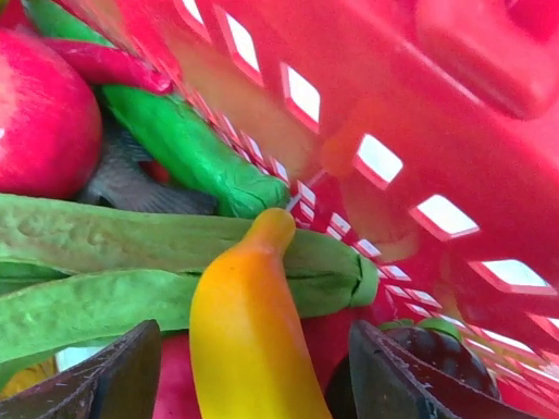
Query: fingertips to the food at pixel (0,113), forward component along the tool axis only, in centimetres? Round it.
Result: Still 8 centimetres.
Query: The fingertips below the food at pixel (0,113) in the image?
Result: Yes.
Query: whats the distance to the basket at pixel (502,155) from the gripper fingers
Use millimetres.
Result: It measures 105 millimetres.
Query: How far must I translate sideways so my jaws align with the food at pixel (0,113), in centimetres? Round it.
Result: Around 10 centimetres left.
